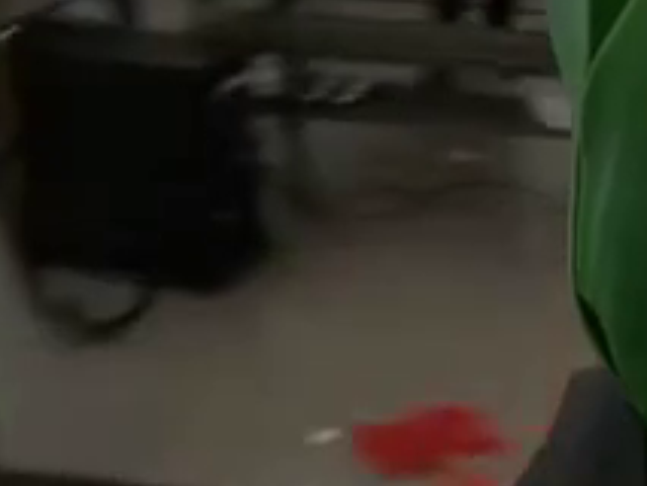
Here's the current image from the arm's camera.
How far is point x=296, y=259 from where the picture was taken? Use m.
around 2.76 m
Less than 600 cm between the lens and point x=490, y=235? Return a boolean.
true
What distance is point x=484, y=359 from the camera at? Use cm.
around 228 cm
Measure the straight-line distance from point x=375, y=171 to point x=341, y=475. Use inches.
around 58 in
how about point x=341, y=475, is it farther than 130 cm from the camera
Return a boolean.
true
